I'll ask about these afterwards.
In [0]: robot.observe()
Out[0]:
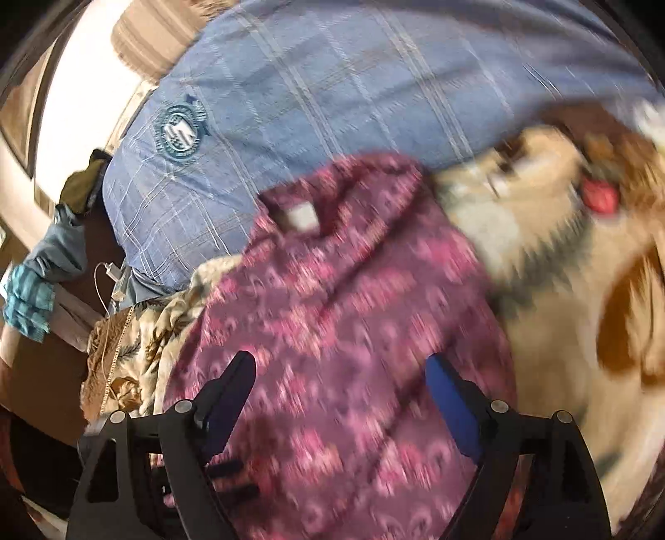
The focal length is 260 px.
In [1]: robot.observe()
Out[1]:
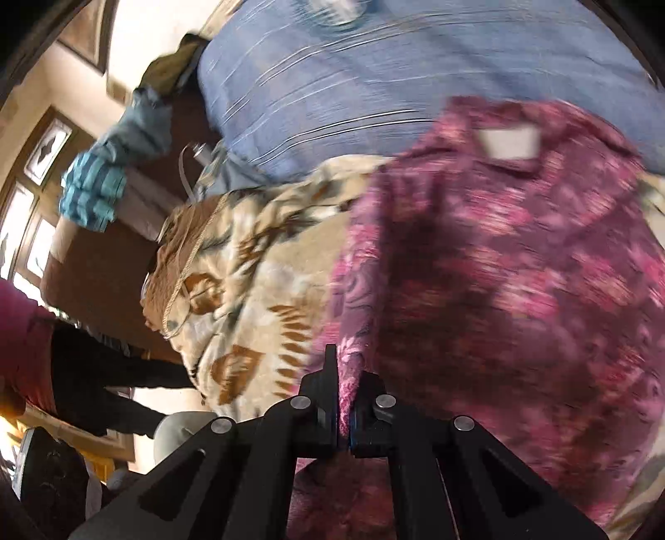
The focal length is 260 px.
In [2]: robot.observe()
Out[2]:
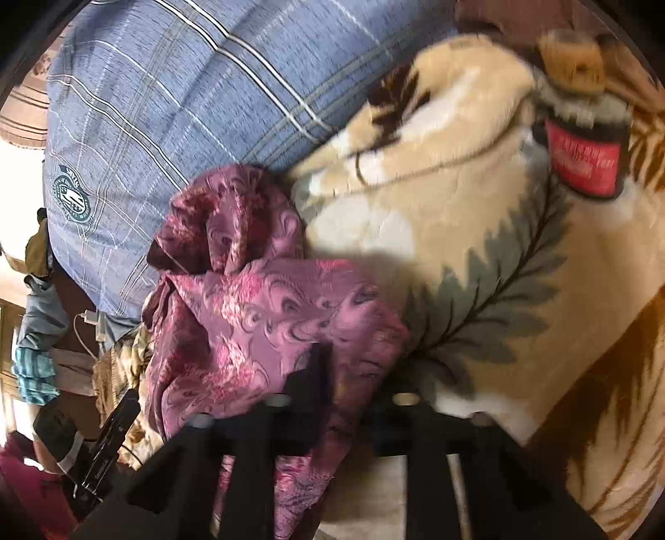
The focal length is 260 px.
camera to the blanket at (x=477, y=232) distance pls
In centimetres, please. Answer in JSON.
{"value_cm": 12.0}

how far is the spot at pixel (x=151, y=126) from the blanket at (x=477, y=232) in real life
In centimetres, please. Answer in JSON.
{"value_cm": 30.3}

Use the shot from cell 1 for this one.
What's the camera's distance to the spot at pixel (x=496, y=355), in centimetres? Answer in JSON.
{"value_cm": 17.8}

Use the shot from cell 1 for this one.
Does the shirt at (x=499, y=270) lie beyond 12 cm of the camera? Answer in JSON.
{"value": true}

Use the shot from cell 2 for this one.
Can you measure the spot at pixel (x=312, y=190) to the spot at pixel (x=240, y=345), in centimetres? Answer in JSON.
{"value_cm": 12.6}

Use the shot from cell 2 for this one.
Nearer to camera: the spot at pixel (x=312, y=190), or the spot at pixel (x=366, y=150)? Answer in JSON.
{"value": "spot at pixel (x=366, y=150)"}

